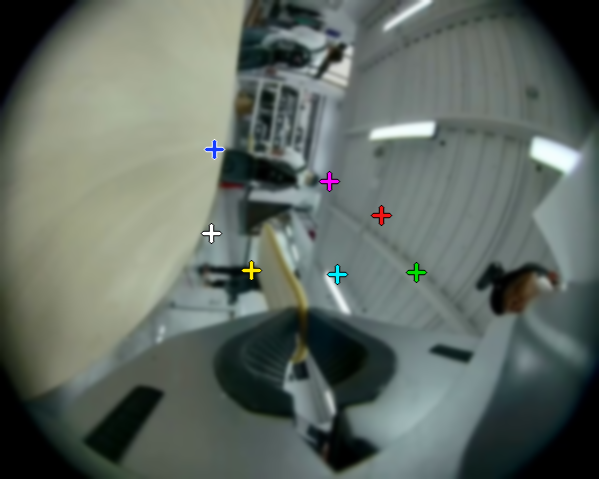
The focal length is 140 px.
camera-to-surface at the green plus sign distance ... 5.2ft.
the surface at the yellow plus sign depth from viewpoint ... 7.3ft.
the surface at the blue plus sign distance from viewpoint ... 1.5ft.
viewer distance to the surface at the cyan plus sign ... 12.2ft.
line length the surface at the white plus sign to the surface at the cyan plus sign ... 10.4ft.
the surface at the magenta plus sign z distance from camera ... 12.1ft.
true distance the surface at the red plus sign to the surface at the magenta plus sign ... 6.3ft.
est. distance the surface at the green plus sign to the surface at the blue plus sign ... 7.7ft.
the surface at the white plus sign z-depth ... 8.0ft.
